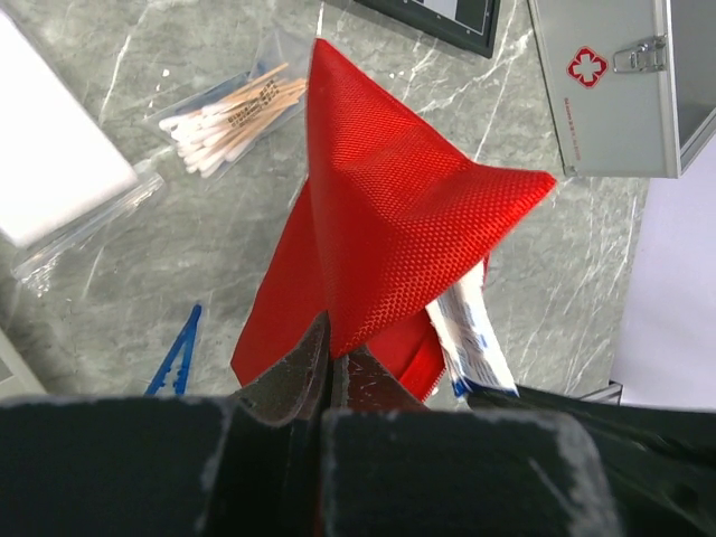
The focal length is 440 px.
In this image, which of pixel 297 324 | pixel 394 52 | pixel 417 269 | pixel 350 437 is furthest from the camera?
pixel 394 52

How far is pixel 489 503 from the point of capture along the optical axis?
2.9 centimetres

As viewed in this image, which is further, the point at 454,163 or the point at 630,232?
the point at 630,232

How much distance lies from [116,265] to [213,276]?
0.193ft

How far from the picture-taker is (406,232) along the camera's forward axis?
10.1 centimetres

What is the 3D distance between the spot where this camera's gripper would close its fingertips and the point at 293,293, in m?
0.033

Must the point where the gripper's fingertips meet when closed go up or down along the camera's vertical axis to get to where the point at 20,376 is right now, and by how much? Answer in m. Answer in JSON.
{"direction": "down", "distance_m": 0.034}

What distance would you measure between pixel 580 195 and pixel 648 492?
1.592 feet

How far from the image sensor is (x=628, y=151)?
445mm

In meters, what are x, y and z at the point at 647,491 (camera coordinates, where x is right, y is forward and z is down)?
(0.092, 0.137, 0.070)

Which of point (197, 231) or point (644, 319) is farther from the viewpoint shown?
point (644, 319)

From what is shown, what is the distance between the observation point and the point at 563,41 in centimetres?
42.4

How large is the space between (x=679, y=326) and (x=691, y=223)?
158mm

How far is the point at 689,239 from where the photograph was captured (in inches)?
25.77

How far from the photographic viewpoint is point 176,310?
28.5cm

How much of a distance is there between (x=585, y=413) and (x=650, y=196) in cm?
67.8

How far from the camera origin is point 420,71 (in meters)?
0.364

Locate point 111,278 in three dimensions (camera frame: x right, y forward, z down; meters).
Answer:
(-0.146, 0.259, 0.004)

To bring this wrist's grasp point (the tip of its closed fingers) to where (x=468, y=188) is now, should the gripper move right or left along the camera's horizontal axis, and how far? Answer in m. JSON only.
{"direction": "right", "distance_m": 0.032}

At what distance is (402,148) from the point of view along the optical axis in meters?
0.122

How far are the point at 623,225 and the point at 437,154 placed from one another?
64.1cm

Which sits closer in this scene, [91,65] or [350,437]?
[350,437]

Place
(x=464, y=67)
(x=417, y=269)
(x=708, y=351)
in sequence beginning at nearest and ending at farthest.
(x=417, y=269) < (x=464, y=67) < (x=708, y=351)

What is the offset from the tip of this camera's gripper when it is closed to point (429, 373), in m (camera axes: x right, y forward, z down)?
(0.038, 0.047, 0.028)

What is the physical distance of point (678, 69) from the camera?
505 mm

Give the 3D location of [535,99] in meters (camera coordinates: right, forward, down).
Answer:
(0.189, 0.460, -0.183)

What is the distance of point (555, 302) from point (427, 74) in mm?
346
